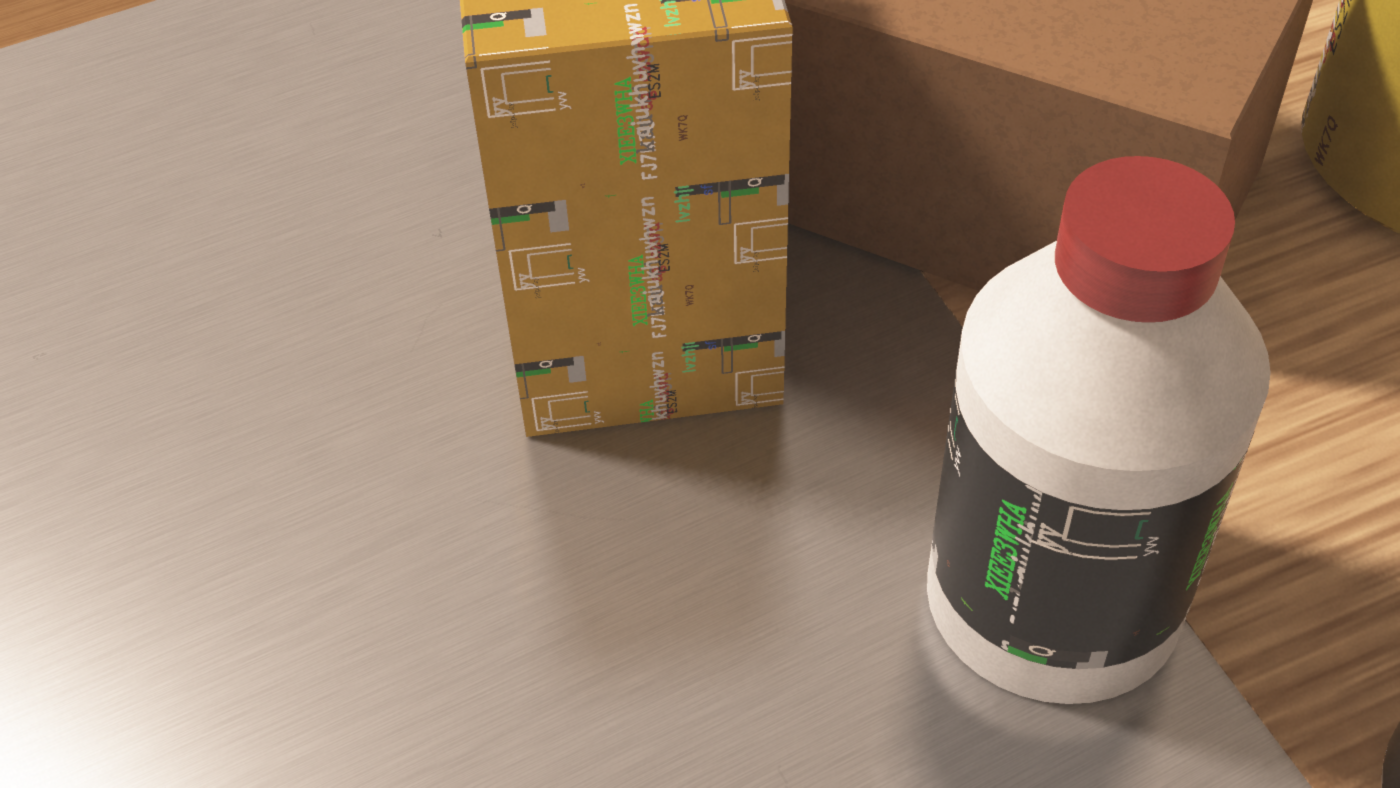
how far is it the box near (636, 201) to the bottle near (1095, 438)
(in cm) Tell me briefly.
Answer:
Roughly 11.9 cm in a straight line.
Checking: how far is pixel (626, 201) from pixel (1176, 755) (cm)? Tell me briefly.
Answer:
Roughly 17.1 cm in a straight line.
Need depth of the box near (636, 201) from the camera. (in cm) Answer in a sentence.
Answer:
That's 36.9 cm.
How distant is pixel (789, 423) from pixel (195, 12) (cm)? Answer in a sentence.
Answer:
They're about 26.0 cm apart.
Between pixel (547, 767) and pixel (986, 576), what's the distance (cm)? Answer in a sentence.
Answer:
That's roughly 10.5 cm.
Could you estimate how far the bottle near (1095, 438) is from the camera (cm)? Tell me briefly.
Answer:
Around 30.6 cm.
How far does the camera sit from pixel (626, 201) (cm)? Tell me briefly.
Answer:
36.9 cm or so.
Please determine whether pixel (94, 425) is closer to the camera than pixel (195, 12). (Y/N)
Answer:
Y
